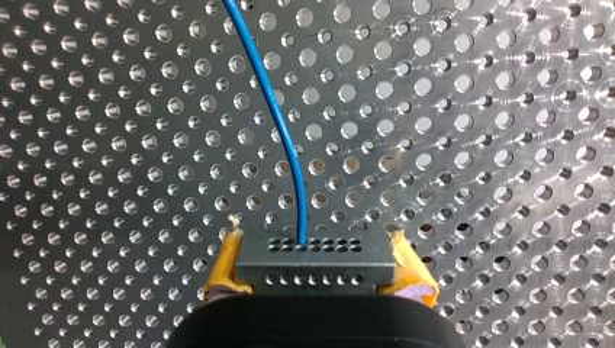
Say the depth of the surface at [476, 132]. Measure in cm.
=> It's roughly 23.2 centimeters from the lens.
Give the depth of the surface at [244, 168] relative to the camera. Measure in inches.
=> I'd say 10.2 inches.
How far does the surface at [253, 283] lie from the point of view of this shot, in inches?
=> Estimated at 4.4 inches.
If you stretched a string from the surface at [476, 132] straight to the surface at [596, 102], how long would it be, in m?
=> I get 0.058 meters.
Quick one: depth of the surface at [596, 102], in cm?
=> The camera is 21.9 centimeters from the surface at [596, 102].
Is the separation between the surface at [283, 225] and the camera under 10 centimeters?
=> No
